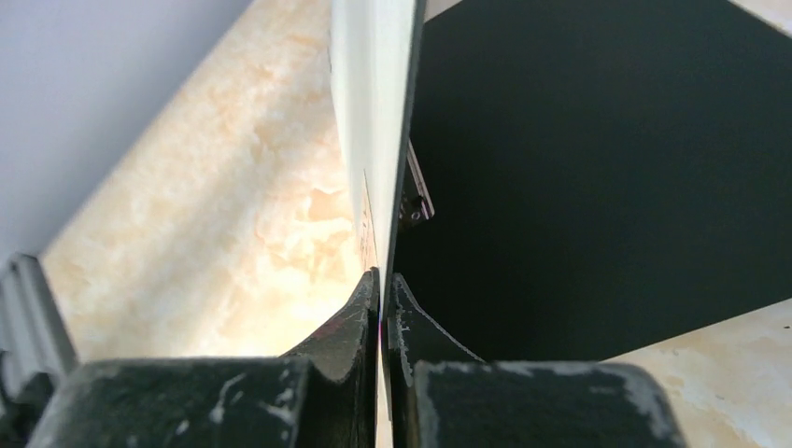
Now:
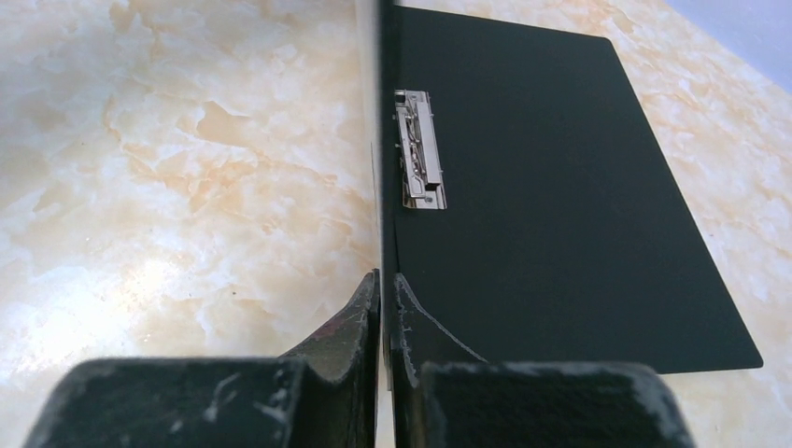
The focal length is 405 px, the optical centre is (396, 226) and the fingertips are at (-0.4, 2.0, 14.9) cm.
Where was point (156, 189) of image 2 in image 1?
[288, 273]
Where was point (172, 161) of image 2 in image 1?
[295, 247]
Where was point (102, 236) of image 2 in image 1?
[262, 319]
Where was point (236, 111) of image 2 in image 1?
[331, 189]
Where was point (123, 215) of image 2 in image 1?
[272, 299]
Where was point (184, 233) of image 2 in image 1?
[308, 304]
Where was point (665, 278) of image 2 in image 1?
out of view
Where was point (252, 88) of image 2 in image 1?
[340, 164]
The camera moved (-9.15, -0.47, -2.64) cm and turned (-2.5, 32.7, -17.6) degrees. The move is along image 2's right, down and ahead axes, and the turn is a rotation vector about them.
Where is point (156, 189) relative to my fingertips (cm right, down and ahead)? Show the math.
In image 1: (288, 273)
Lens distortion: small
With the camera's turn undone = (288, 273) rotated by (2.5, -32.7, 17.6) degrees = (-55, 175)
Disparity in x = -55 − 156 = -211 px
Pixels from centre = -55 − 396 = -451 px
Depth = (focal length × move right − pixels from centre × move ahead) ÷ disparity = (405 × (-9.15) − (-451) × (-2.64)) ÷ (-211) = (-3705.75 − 1190.64) ÷ (-211) = -4896.39 ÷ (-211) = 23.2 cm
Right of the camera ≈ -13.9 cm
Down from the camera ≈ -2.2 cm
Offset = (right, down, depth) − fingertips = (-13.9, -2.2, 23.2) − (-0.4, 2.0, 14.9) = (-13.5, -4.2, 8.3) cm
Between the fingers? no
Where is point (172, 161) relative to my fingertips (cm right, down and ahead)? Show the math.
In image 1: (295, 247)
Lens distortion: small
With the camera's turn undone = (295, 247) rotated by (2.5, -32.7, 17.6) degrees = (-28, 143)
Disparity in x = -28 − 172 = -200 px
Pixels from centre = -28 − 396 = -424 px
Depth = (focal length × move right − pixels from centre × move ahead) ÷ disparity = (405 × (-9.15) − (-424) × (-2.64)) ÷ (-200) = (-3705.75 − 1119.36) ÷ (-200) = -4825.11 ÷ (-200) = 24.1 cm
Right of the camera ≈ -13.5 cm
Down from the camera ≈ -4.0 cm
Offset = (right, down, depth) − fingertips = (-13.5, -4.0, 24.1) − (-0.4, 2.0, 14.9) = (-13.1, -6.0, 9.2) cm
Between the fingers? no
